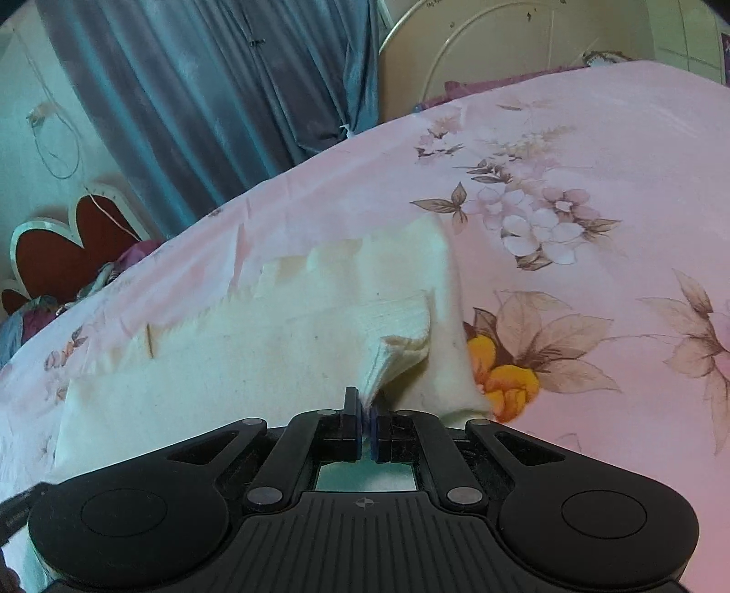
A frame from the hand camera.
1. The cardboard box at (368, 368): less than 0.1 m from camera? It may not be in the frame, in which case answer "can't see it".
can't see it
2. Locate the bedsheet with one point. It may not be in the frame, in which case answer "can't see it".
(593, 183)
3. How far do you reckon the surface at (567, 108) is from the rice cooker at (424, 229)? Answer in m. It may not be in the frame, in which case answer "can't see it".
can't see it
